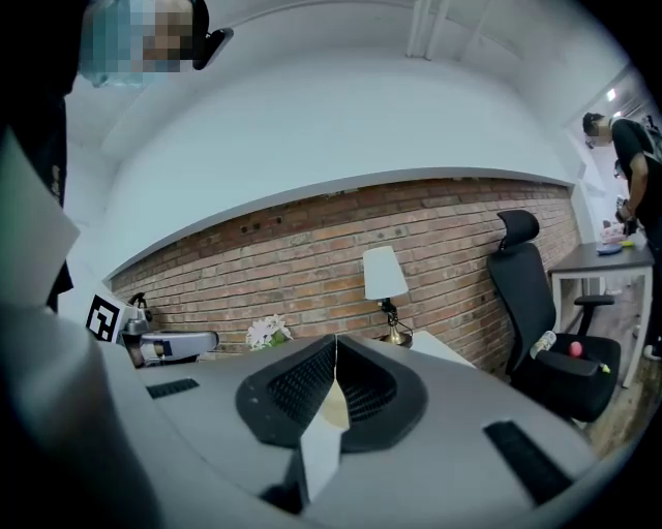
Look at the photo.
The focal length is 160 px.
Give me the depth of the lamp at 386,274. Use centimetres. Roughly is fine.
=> 52
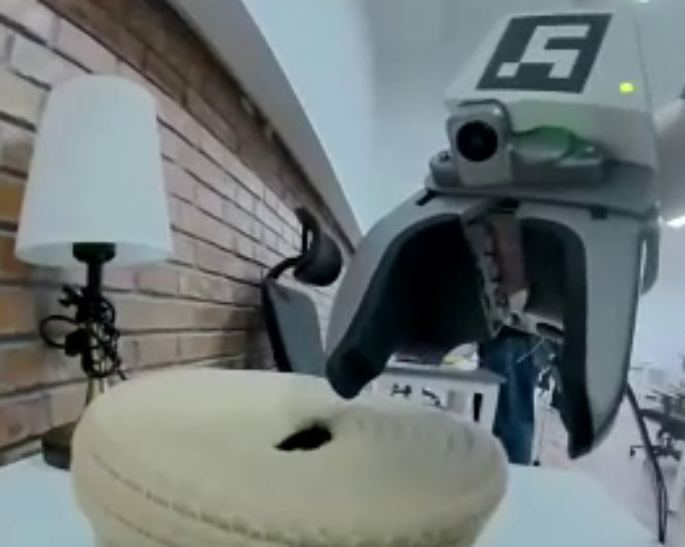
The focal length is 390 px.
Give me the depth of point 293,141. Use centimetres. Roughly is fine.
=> 124
